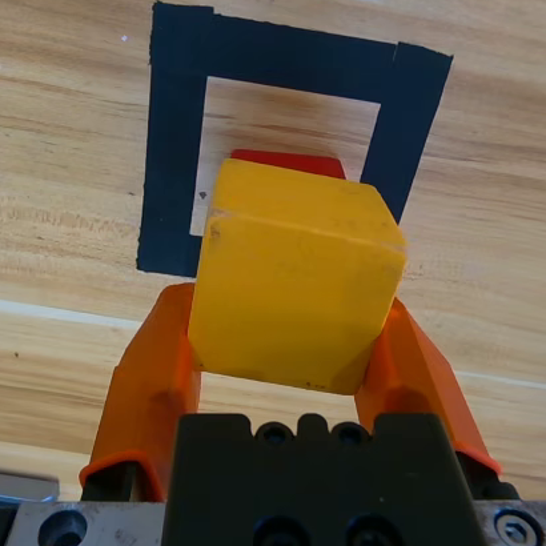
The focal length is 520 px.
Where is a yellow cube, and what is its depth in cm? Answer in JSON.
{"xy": [304, 253], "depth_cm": 10.9}
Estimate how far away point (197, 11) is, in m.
0.17
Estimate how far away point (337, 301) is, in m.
0.11
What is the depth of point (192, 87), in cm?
18.5
